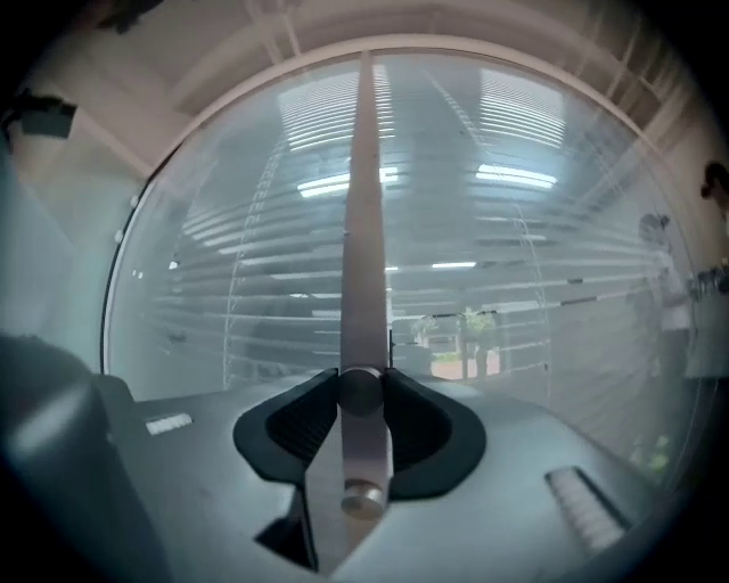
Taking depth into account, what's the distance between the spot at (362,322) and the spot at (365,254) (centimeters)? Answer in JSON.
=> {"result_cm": 4.7}
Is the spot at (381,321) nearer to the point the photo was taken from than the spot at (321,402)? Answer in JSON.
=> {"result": false}
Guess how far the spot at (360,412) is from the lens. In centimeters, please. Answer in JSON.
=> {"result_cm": 9.8}
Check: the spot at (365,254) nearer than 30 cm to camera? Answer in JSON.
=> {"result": true}
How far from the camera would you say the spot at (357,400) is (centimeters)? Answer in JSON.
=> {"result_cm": 9.8}
